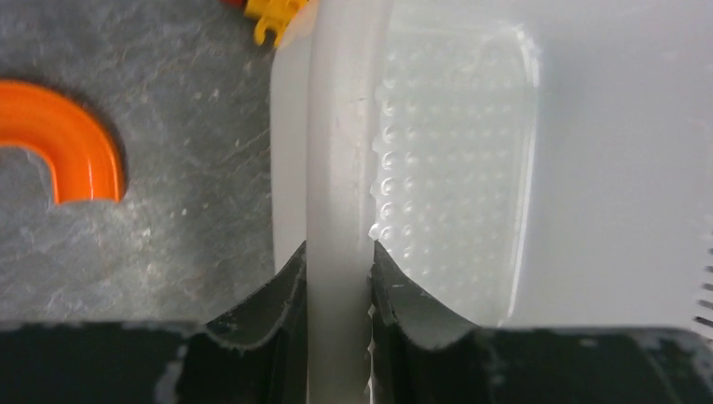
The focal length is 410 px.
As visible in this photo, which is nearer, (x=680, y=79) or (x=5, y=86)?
(x=5, y=86)

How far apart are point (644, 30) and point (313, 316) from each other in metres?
0.257

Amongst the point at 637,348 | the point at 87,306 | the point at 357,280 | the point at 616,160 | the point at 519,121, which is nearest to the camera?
the point at 637,348

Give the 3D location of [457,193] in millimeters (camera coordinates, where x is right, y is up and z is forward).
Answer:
(77, 6, 313)

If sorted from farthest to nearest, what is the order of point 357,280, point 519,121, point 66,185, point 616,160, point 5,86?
point 519,121 → point 616,160 → point 66,185 → point 5,86 → point 357,280

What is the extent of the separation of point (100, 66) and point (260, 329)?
0.716 ft

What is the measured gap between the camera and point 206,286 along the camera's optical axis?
272 mm

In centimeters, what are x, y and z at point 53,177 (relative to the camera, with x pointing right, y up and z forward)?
(-16.2, 1.3, 21.0)

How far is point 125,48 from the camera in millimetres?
223

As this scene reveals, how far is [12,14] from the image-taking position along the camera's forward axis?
201 millimetres

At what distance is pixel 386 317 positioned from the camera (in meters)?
0.086

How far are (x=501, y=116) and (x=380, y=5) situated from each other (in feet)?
0.761

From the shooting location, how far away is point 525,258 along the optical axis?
1.156 feet

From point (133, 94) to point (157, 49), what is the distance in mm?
29

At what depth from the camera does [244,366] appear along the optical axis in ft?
0.157

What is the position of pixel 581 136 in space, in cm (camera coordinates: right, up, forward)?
(16.2, 4.7, 29.2)

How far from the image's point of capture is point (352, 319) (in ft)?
0.347

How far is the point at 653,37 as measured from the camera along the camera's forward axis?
23.5cm

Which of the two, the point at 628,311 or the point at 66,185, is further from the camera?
the point at 628,311

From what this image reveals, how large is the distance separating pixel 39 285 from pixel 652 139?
387 mm

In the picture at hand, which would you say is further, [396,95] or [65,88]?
[396,95]

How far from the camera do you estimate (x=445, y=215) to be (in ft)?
1.031

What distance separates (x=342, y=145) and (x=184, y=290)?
0.214m
